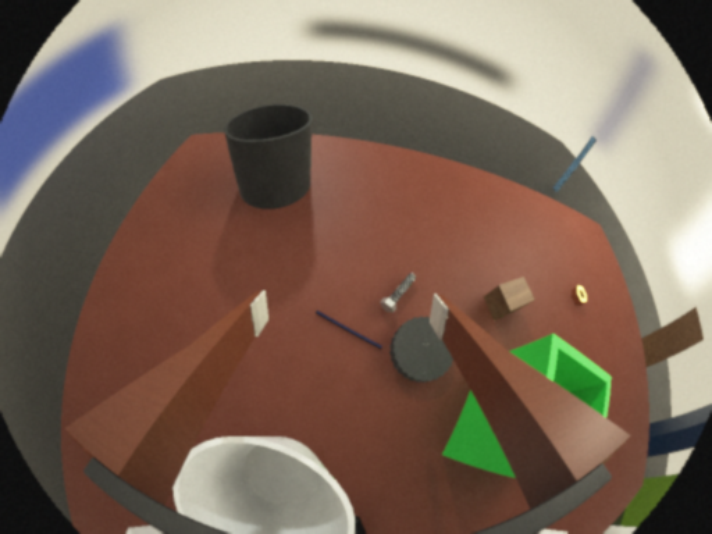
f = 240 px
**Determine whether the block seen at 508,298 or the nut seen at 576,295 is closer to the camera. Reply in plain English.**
Of the block seen at 508,298 and the nut seen at 576,295, the lower depth value goes to the block.

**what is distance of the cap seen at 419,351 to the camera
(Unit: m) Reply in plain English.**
The camera is separated from the cap seen at 419,351 by 0.178 m.

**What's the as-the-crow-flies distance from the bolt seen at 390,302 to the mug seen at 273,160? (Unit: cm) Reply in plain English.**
A string stretched from the bolt seen at 390,302 to the mug seen at 273,160 would measure 16.3 cm.

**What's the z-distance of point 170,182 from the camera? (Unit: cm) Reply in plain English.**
The depth of point 170,182 is 25.0 cm.

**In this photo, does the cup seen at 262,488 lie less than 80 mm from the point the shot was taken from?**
No.

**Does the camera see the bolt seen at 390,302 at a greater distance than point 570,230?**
No.

